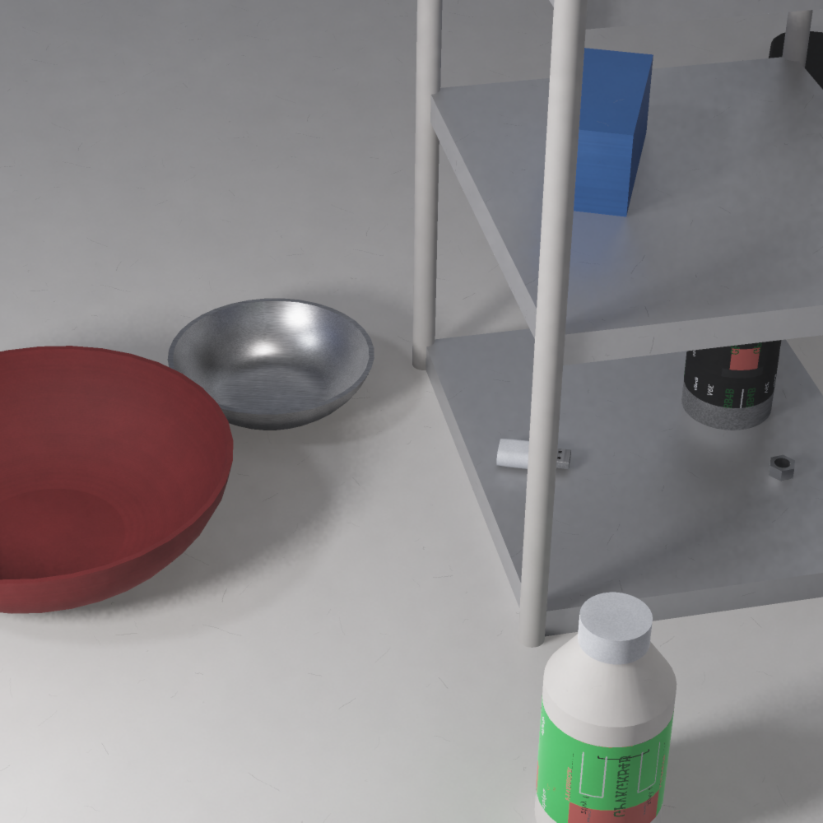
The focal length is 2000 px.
Next, the distance between the nut near (x=781, y=467) and the bottle near (x=606, y=719).
=> ~11.1 inches
For the block near (x=611, y=129) and the bowl near (x=274, y=360), whose distance to the camera is larger?
=> the bowl
Depth of the nut near (x=781, y=467) from the viewer?
=> ~41.7 inches
Distance of the block near (x=611, y=129) relative to point (x=569, y=624)?
=> ~9.5 inches
Is it more than 40 inches from the camera to the bottle near (x=606, y=719)? Reply YES or NO.
=> NO
